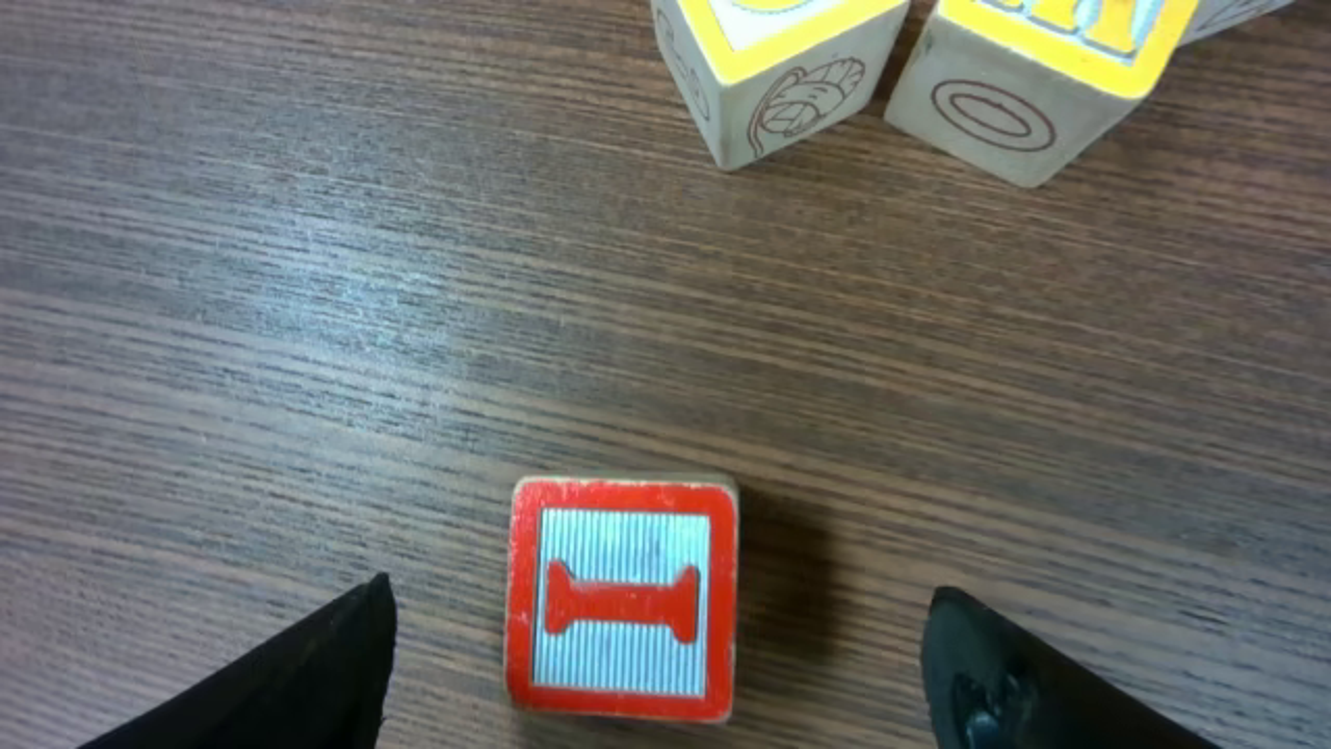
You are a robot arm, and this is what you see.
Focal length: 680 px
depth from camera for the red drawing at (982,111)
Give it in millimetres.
Maybe 102 millimetres.

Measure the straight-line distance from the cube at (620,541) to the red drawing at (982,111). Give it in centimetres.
approx 8.3 centimetres

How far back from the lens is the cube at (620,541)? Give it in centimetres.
I'd estimate 8.7 centimetres.

